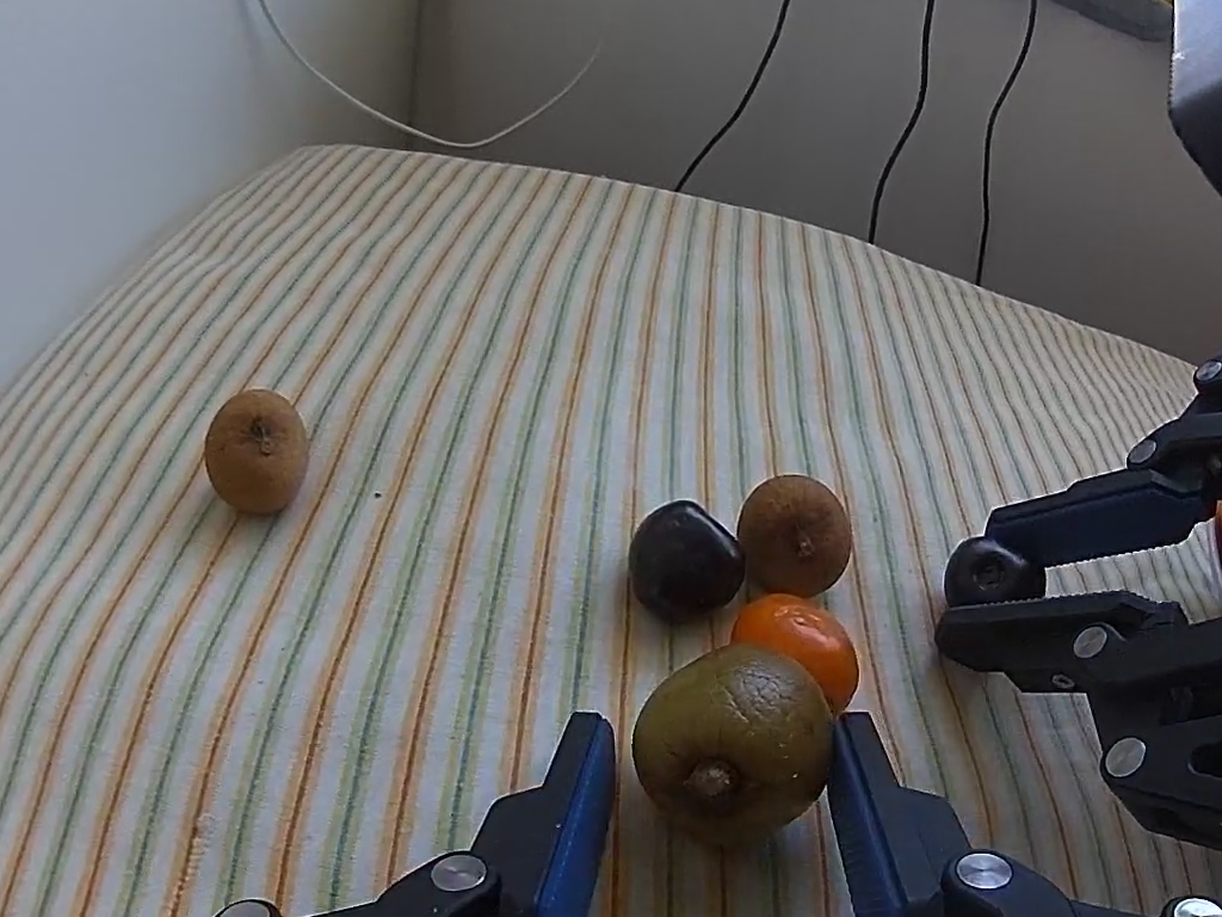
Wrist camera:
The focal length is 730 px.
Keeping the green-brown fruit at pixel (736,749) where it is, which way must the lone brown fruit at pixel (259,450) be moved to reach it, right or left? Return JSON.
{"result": "right"}
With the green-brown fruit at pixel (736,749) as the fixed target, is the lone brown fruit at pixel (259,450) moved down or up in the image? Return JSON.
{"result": "down"}
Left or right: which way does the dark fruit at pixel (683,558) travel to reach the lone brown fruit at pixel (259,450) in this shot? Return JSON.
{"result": "left"}
